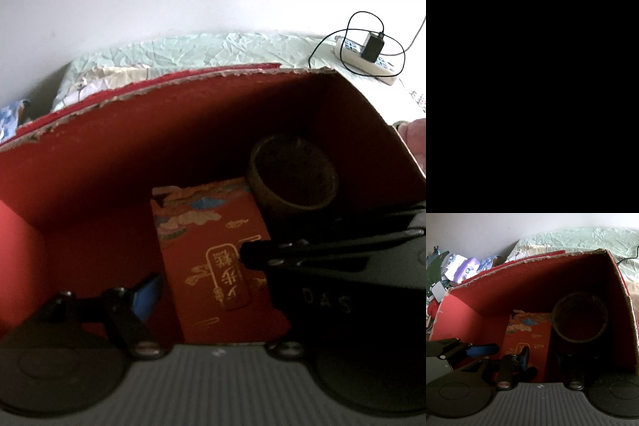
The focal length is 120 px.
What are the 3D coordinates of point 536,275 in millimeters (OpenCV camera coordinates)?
(5, -59, 158)

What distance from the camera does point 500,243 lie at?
0.520m

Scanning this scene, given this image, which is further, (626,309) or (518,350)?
(518,350)

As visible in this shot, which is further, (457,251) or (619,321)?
(457,251)

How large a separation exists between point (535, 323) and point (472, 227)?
61.8 centimetres

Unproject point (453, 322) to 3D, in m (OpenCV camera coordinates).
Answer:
(-0.172, 0.007, 0.225)

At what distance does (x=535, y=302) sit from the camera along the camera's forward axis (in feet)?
0.707

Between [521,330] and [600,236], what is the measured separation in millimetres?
413

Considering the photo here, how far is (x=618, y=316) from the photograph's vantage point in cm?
10.1

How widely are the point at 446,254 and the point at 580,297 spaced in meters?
0.705

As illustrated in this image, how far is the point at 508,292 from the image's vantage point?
0.201 m

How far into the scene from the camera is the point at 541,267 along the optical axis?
0.471ft

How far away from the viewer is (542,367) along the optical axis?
15.6 cm

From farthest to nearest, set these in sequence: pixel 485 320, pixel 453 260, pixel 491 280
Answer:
pixel 453 260 > pixel 485 320 > pixel 491 280

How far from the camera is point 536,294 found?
0.639ft

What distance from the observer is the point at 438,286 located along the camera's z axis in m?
0.403

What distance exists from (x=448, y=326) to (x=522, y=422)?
9.86 inches

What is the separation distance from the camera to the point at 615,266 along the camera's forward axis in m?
0.086

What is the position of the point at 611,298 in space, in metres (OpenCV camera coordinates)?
(0.092, -0.025, 0.120)

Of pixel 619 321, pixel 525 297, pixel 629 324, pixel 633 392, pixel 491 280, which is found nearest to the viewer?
pixel 633 392

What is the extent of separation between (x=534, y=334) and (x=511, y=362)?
0.334 feet

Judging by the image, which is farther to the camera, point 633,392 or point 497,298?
point 497,298

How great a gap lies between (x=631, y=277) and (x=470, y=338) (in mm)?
410
